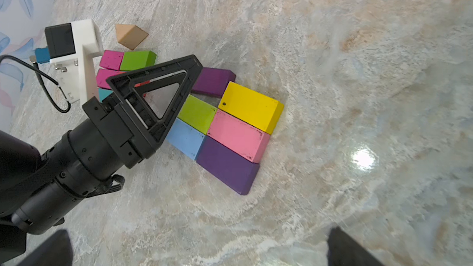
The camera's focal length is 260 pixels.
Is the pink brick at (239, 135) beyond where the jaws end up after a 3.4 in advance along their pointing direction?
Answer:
Yes
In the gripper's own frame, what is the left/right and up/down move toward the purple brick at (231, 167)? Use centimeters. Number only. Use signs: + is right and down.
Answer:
+2.5, +8.5
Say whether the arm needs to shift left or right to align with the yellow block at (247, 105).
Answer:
right
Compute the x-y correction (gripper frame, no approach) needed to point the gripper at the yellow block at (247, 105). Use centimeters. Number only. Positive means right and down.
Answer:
+4.2, +3.8
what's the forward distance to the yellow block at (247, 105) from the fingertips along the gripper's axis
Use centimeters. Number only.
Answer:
16.8
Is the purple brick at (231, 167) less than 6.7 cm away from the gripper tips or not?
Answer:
No
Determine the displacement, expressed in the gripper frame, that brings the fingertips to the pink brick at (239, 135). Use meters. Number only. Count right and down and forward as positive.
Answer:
+0.033, +0.062, +0.152
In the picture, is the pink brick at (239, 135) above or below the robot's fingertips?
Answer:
Above
